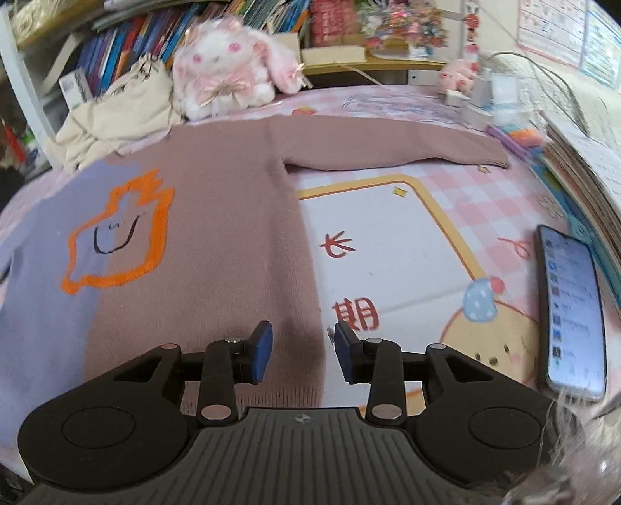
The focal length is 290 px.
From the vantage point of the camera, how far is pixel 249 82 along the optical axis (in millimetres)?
395

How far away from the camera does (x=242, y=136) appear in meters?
0.349

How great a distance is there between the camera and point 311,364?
16.4 centimetres

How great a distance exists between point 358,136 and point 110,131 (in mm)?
441

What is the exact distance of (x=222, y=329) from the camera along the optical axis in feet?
0.590

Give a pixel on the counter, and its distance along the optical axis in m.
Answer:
[505, 202], 0.238 m

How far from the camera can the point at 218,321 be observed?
0.184 metres

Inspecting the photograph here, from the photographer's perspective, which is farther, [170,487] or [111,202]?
[111,202]

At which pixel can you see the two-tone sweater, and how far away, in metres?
[217, 241], 0.230 metres

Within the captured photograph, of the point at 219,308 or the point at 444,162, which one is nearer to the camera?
the point at 219,308

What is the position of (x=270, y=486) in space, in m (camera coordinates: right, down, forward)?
(-0.005, 0.037, 0.037)

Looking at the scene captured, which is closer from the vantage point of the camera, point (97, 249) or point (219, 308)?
point (219, 308)

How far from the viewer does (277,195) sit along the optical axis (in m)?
0.257

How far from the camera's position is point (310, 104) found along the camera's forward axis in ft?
1.376

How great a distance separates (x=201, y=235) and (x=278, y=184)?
0.086m

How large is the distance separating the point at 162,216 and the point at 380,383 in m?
0.259

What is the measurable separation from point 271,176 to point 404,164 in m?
0.141

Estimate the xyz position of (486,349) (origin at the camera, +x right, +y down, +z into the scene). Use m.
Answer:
(0.123, 0.059, 0.156)

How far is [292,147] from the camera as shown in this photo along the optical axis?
0.315 metres
